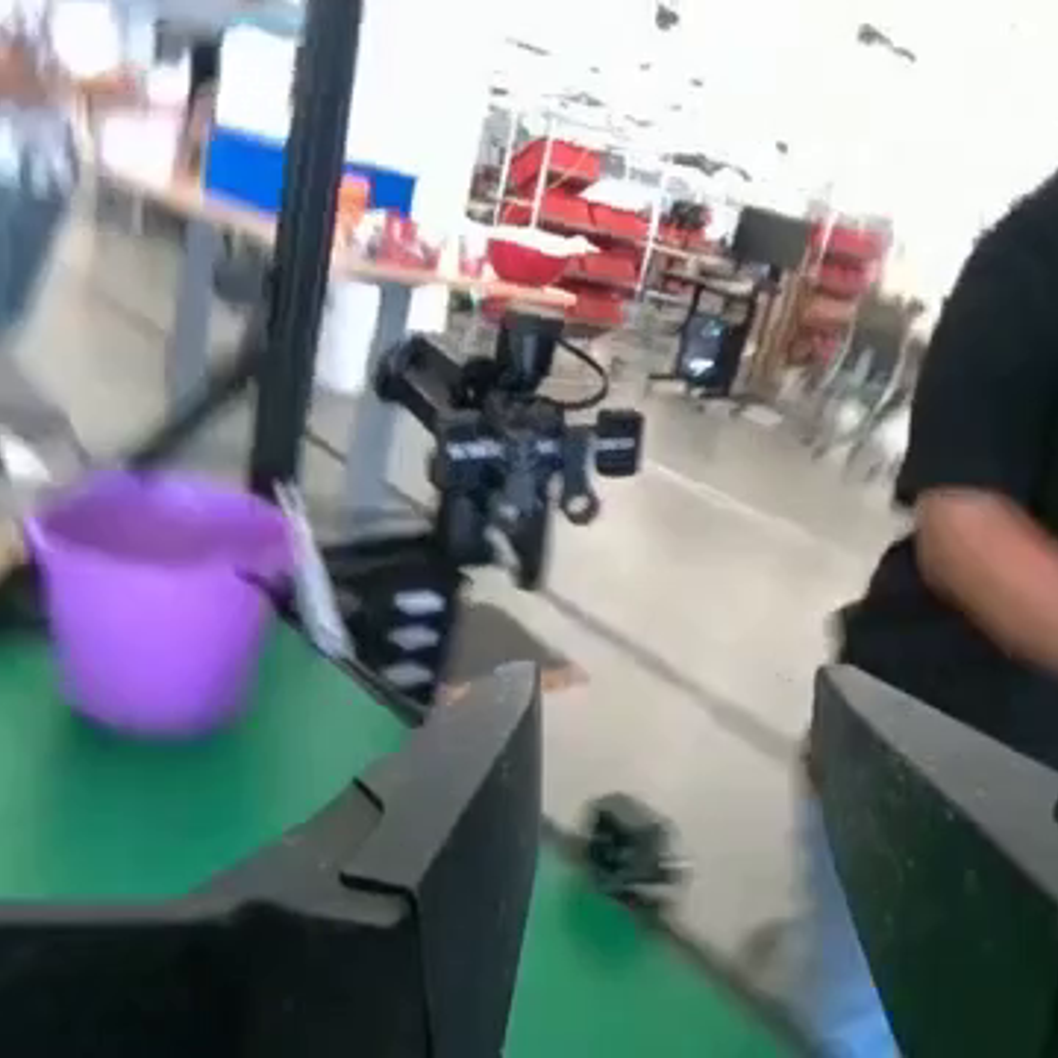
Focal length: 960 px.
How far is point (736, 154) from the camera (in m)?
5.200
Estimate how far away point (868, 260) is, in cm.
519.4
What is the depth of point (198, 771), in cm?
60.2
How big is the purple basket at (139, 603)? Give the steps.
True size ≈ 18.1 cm
Edges: (160, 477), (160, 736)
Size in pixels = 736 - 477 = 259 px
